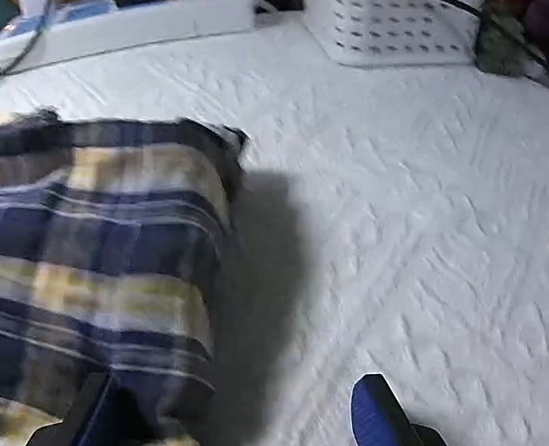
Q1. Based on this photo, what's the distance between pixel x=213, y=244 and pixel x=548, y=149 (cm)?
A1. 18.6 cm

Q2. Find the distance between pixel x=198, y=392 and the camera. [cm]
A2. 10.9 cm

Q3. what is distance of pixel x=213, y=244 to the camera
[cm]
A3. 13.5 cm

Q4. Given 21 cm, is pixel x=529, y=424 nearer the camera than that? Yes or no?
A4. yes

